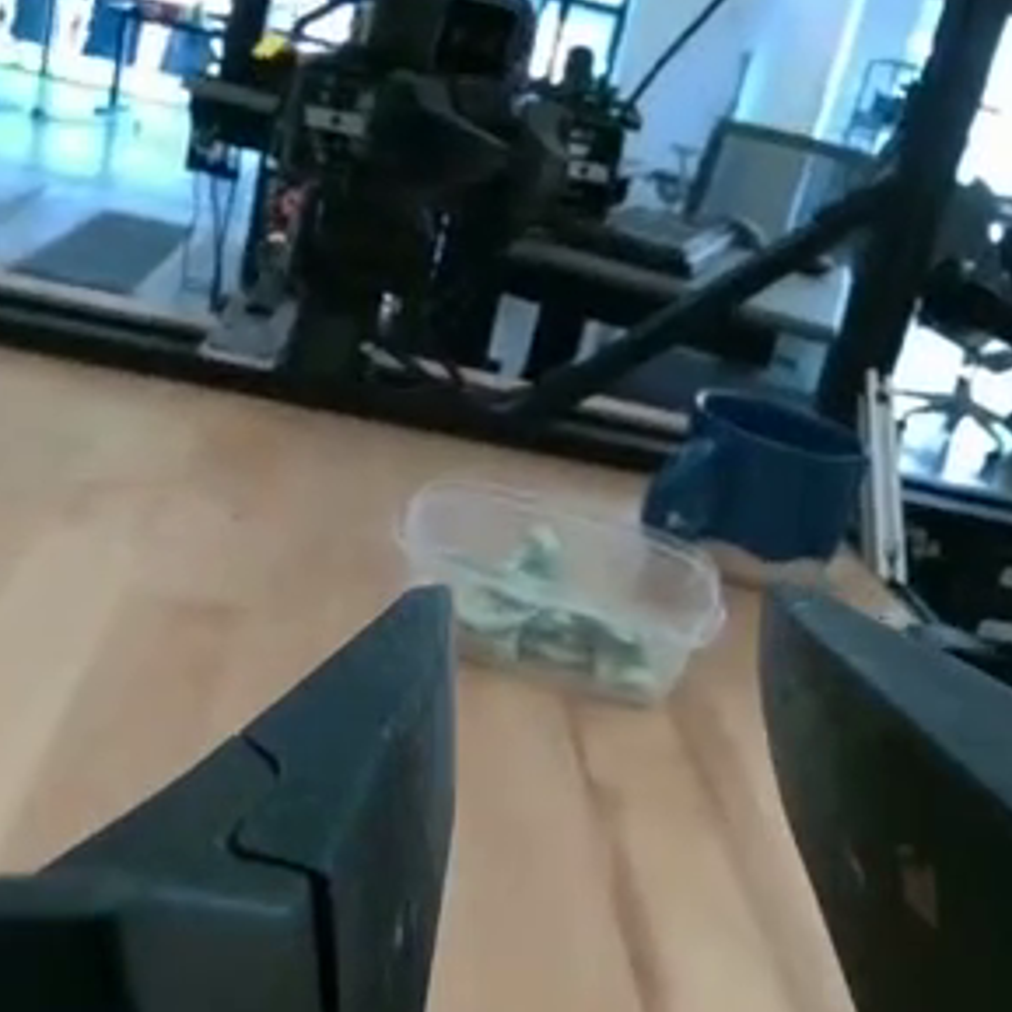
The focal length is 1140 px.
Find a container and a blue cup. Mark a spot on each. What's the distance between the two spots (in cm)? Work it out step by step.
Container: pixel (593, 607), depth ≈ 48.3 cm
Blue cup: pixel (754, 495), depth ≈ 60.5 cm
Offset in the image plane ≈ 10.4 cm
Depth offset = 60.5 - 48.3 = 12.2 cm
Distance = √(offset in the image plane² + depth offset²) = √(10.4² + 12.2²) = 16.0 cm
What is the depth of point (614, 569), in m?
0.527
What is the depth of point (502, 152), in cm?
53.9
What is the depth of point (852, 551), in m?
0.711
